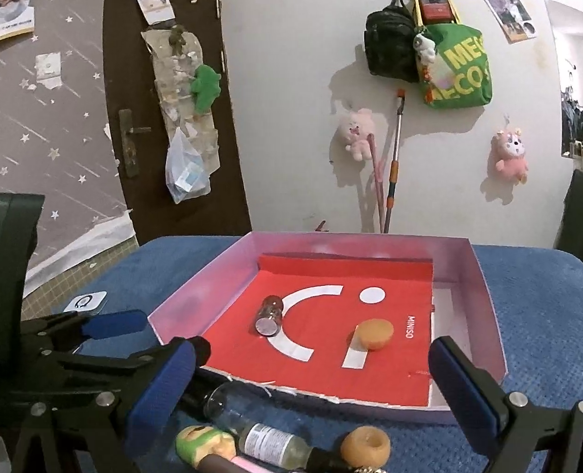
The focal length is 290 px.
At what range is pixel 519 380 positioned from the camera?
0.568 feet

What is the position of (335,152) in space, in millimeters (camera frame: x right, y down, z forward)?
(218, -424, 1369)

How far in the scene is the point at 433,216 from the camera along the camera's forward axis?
1299mm

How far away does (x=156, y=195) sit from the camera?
3.365 feet

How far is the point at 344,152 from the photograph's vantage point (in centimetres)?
135.2

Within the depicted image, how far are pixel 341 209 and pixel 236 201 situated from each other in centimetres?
58.7

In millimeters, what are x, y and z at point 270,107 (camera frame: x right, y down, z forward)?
(-120, -686, 1391)

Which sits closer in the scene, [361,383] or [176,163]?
[361,383]

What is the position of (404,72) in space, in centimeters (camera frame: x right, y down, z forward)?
(45.8, -70.3, 98.1)

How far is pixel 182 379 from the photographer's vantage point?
0.09 meters

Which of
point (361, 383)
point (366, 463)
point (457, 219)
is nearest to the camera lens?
point (366, 463)

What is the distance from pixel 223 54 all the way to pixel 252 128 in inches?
19.34

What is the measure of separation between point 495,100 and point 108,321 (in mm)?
1489

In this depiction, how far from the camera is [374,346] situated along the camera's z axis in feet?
0.83

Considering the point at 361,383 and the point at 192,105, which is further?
the point at 192,105

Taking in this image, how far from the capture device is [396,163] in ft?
3.81

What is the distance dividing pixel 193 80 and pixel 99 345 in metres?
1.18

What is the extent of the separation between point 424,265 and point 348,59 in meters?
1.20

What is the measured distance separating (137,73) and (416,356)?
1206 millimetres

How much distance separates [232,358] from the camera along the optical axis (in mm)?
276

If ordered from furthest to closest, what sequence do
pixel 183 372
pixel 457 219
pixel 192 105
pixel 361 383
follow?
pixel 457 219
pixel 192 105
pixel 361 383
pixel 183 372

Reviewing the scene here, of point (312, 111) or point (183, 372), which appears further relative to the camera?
point (312, 111)

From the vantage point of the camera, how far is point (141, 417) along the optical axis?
60mm
